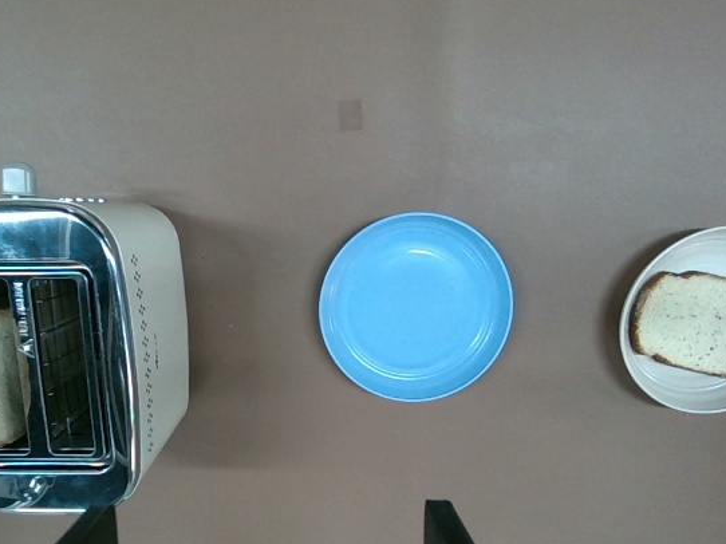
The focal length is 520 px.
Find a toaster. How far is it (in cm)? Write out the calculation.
Pixel: (86, 272)
Opposite edges: (43, 198), (74, 510)
Span in pixels = √((74 - 43)² + (510 - 198)²) = 314 px
True span ≈ 24.3 cm
Depth = focal length × true span / span in pixels = 520 × 24.3 / 314 = 40.2 cm
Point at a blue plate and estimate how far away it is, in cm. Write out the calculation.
Pixel: (417, 298)
Opposite edges: (319, 307), (512, 307)
Span in pixels = 512 - 319 = 193 px
True span ≈ 19.9 cm
Depth = focal length × true span / span in pixels = 520 × 19.9 / 193 = 53.6 cm
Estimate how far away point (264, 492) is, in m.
0.604
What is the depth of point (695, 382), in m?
0.553
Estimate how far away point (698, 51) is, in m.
0.495
